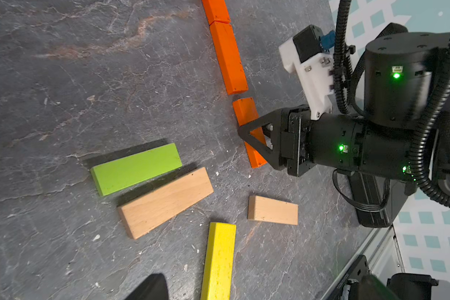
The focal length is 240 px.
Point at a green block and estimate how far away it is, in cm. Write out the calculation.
Pixel: (118, 174)
Edges: (132, 155), (141, 181)
Apparent span = √((141 - 132)² + (181 - 155)²) = 28 px
Actual span ≈ 2.4 cm
Depth = focal length · actual span / apparent span = 240 · 2.4 / 28 = 20.6 cm
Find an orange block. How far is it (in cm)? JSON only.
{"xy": [244, 106], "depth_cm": 33.2}
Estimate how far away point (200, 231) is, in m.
0.268
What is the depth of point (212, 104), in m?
0.309
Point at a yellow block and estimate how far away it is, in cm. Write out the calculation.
Pixel: (222, 232)
Edges: (204, 271), (231, 273)
Apparent span = √((231 - 204)² + (273 - 271)²) = 27 px
Actual span ≈ 3.0 cm
Depth = focal length · actual span / apparent span = 240 · 3.0 / 27 = 26.7 cm
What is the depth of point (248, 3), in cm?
39.7
